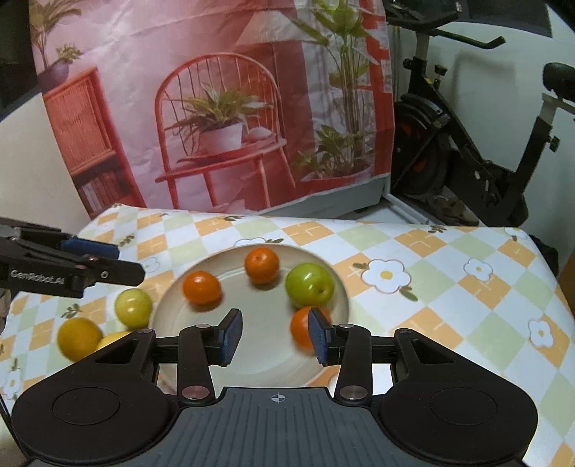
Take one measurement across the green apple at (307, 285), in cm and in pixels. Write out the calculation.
Real size ~ 4.7 cm
Opposite edges: (285, 285), (335, 287)
Size in pixels = sqrt((335 - 285)**2 + (287 - 285)**2) = 50 px
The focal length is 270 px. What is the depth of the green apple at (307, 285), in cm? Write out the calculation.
Distance from the camera = focal length * real size / size in pixels = 270 * 4.7 / 50 = 25.4 cm
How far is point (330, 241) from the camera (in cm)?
35.3
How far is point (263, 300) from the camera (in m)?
0.282
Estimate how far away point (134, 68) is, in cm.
57.8
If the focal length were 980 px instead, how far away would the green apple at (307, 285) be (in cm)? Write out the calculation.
Distance from the camera = focal length * real size / size in pixels = 980 * 4.7 / 50 = 92.1 cm
